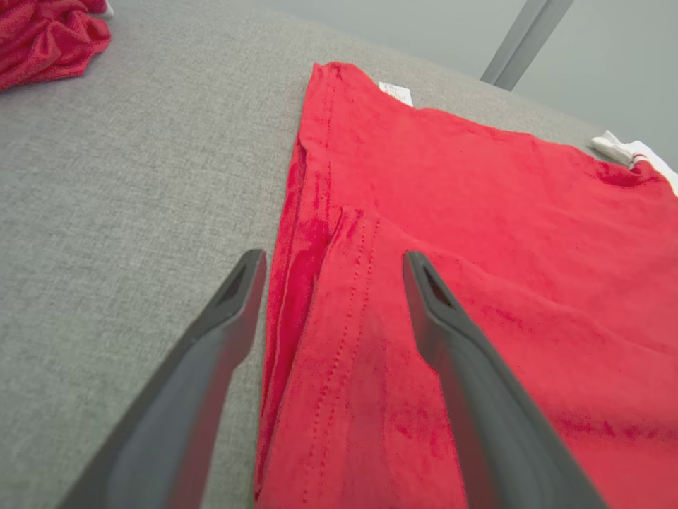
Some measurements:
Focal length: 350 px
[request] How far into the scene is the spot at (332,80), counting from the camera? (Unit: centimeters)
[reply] 22 cm
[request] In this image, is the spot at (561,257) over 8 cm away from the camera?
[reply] yes
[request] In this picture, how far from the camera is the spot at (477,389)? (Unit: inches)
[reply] 3 in
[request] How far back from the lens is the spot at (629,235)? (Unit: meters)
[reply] 0.23 m
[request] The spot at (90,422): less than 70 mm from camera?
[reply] no
